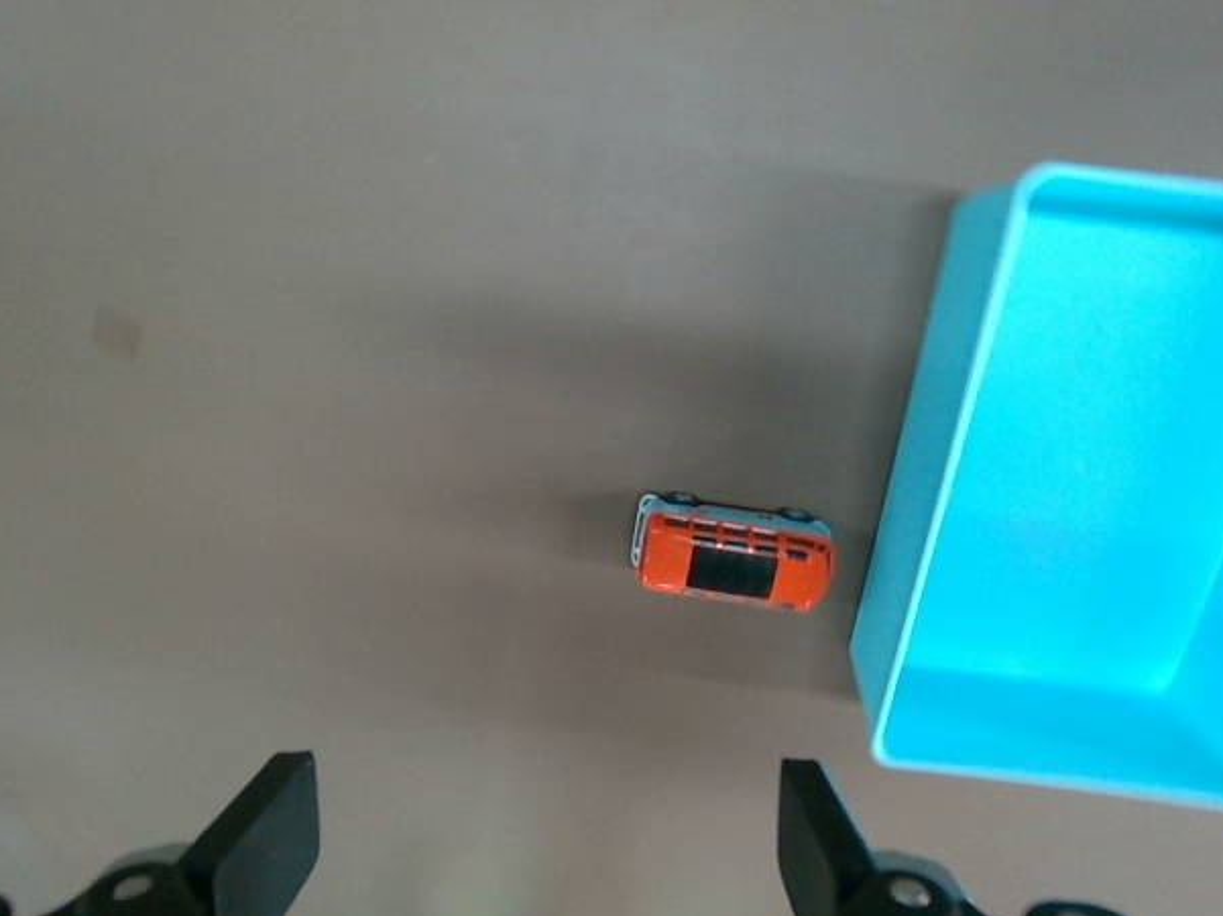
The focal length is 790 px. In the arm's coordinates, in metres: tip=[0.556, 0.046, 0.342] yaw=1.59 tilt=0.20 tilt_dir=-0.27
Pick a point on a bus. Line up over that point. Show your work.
Bus: pixel (735, 554)
Spot straight below the gripper: (615, 421)
Gap right in the picture ≈ 0.071 m
Gap up in the picture ≈ -0.066 m
Picture right, in the arm's axes = (cos(yaw), sin(yaw)) = (cos(1.59), sin(1.59)) = (-0.019, 1.000)
Picture up, in the arm's axes = (-sin(yaw), cos(yaw)) = (-1.000, -0.019)
Move = gap right · picture right + gap up · picture up = 0.071 · (-0.019, 1.000) + (-0.066) · (-1.000, -0.019) = (0.065, 0.072) m
Target = tip + move = (0.556, 0.046) + (0.065, 0.072) = (0.621, 0.118) m
Distance to move = √(0.065² + 0.072²) = 0.097 m
Lined up before moving (within 0.02 m)? 0.097 ≥ 0.02, so no
